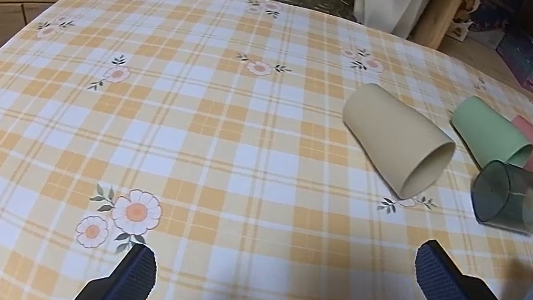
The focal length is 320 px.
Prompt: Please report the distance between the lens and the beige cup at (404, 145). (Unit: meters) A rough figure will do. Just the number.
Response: 0.26

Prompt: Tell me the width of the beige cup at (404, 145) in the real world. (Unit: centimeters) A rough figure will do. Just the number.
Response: 6

